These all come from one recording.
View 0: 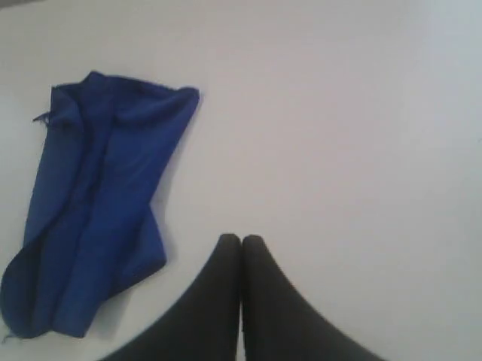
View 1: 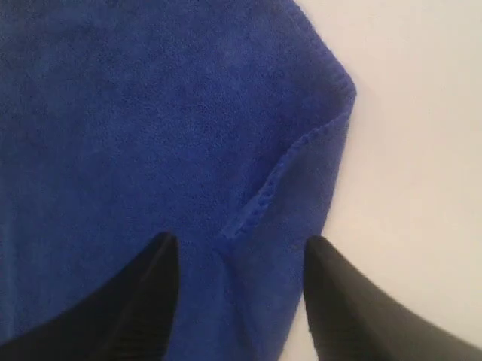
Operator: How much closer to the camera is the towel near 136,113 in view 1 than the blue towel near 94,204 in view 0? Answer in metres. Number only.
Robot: 0.188
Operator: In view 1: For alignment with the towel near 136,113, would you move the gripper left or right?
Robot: left
